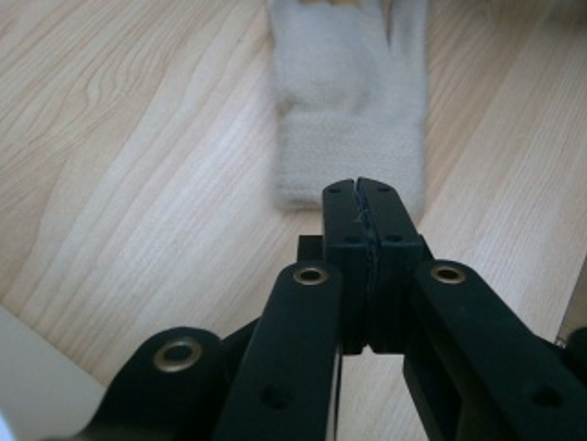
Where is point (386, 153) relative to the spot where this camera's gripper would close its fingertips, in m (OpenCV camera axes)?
(0.033, -0.040, 0.111)

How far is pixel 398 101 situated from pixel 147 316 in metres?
0.180

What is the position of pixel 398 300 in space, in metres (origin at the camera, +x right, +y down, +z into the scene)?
(0.023, 0.017, 0.085)

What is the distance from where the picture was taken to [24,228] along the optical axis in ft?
0.678

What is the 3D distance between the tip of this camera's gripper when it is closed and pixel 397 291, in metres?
0.029

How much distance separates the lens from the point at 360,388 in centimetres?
17.6

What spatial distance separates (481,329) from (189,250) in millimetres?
163

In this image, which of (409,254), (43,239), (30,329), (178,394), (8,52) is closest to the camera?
(178,394)

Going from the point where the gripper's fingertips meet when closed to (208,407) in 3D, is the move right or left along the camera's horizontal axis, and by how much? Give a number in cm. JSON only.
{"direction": "left", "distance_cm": 3.2}

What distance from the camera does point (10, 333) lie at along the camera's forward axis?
16.5cm

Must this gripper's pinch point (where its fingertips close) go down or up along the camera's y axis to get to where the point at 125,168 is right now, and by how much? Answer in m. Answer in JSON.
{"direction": "up", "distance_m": 0.030}

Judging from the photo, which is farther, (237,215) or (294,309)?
(237,215)

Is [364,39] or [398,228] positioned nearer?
[398,228]

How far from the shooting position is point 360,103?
23.4cm

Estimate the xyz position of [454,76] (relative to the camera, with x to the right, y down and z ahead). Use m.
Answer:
(0.101, -0.091, 0.241)

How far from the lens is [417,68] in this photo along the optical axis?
0.243 meters

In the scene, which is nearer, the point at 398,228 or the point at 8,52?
the point at 398,228

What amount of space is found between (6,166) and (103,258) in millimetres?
76

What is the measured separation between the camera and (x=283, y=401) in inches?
2.02

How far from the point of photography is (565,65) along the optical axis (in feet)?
0.806

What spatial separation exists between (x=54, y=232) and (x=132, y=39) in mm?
127

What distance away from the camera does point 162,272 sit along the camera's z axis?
0.647 feet

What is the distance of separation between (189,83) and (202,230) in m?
0.093

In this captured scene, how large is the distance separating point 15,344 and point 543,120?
0.944 ft

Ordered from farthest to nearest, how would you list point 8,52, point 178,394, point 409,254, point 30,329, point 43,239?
point 8,52
point 43,239
point 30,329
point 409,254
point 178,394

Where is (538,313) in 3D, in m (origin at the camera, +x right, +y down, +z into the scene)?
(0.122, 0.046, 0.188)

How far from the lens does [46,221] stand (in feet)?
0.682
